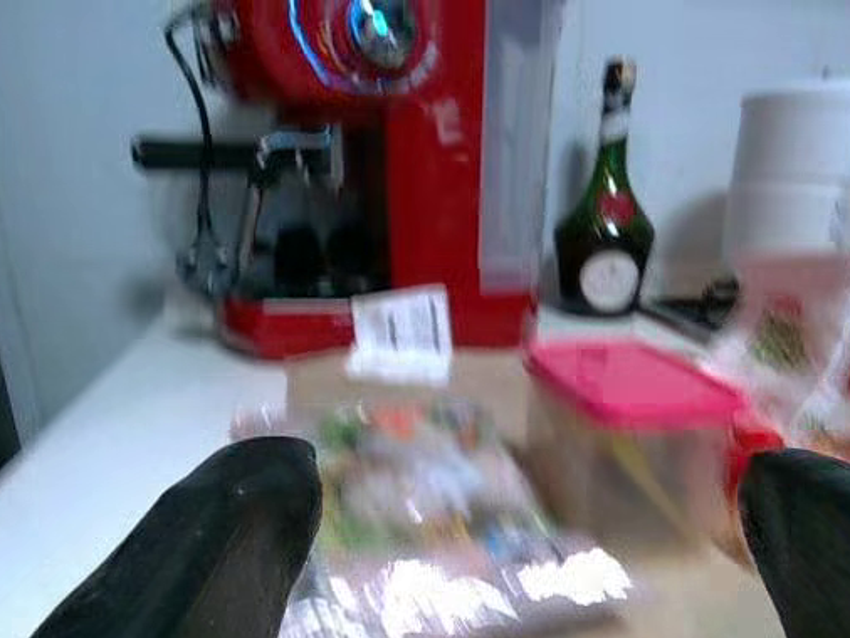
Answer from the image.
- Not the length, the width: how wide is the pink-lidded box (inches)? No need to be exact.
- 3 inches
